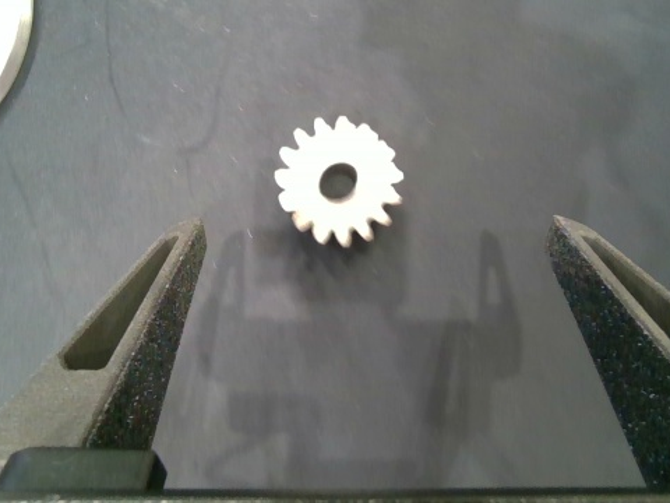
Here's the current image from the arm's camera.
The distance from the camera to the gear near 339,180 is 16.5 cm.
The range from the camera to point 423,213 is 18.2 cm.
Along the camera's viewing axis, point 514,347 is 18.6 cm out.
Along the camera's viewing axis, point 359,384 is 18.8 cm out.
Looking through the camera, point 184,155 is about 18.1 cm away.
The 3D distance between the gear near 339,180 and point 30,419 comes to 12.0 cm.
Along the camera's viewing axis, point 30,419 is 6.8 cm out.
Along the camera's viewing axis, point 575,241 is 11.2 cm out.
